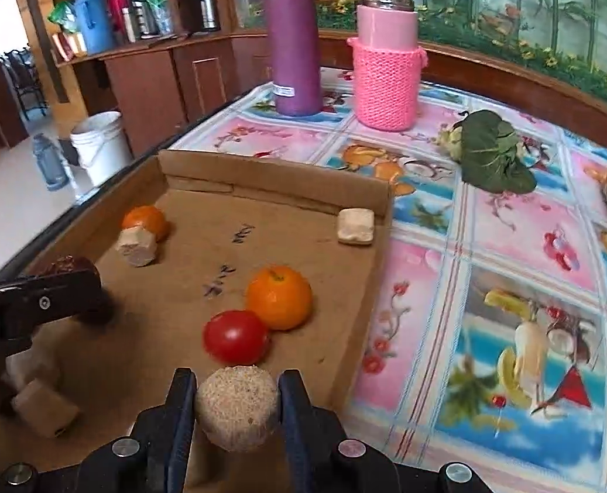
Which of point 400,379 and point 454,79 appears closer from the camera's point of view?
point 400,379

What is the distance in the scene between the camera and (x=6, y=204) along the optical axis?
5.750 feet

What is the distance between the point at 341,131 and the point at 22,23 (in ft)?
7.524

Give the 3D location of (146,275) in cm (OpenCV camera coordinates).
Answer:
(-10.6, 1.9, 22.7)

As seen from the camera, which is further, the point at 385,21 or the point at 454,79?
the point at 454,79

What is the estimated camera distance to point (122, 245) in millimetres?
214

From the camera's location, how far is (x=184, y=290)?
8.52 inches

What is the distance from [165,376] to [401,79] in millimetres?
363

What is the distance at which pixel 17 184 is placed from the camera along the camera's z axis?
195.0 cm

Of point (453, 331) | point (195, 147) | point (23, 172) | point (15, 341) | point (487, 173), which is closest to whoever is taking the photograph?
point (15, 341)

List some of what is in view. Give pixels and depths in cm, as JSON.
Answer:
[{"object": "red tomato", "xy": [236, 337], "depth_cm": 16.3}, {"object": "rough tan ball", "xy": [237, 409], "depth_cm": 10.0}, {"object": "orange", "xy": [278, 296], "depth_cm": 18.2}]

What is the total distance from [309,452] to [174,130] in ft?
5.274

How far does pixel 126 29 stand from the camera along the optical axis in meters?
1.350

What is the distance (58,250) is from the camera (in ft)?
0.688

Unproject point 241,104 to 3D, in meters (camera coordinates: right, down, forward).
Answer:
(-0.076, -0.192, 0.453)

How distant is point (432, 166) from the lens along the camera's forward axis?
34.5cm

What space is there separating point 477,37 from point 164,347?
1.309 meters

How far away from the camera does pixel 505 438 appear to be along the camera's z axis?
149 mm
